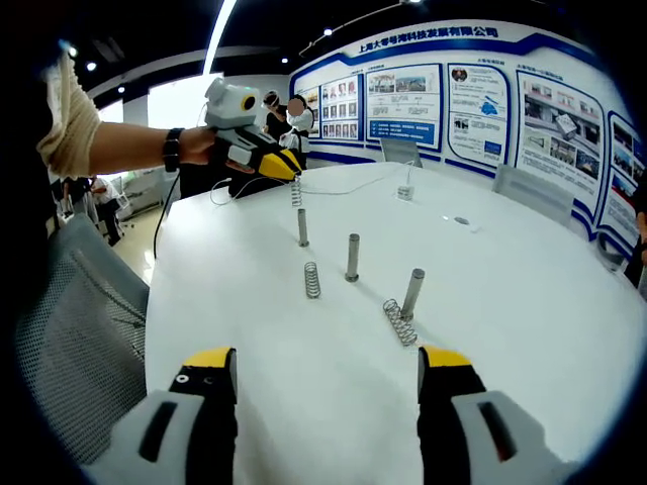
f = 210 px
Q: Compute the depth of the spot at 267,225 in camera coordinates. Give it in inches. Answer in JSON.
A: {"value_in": 15.7}
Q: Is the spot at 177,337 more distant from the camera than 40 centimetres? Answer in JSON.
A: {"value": false}
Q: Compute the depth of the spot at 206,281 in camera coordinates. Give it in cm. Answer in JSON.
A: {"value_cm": 25.2}
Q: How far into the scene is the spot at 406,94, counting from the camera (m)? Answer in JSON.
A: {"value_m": 1.863}
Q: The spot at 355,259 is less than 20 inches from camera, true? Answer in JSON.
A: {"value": true}
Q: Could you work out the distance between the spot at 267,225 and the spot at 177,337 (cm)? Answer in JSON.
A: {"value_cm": 27.2}
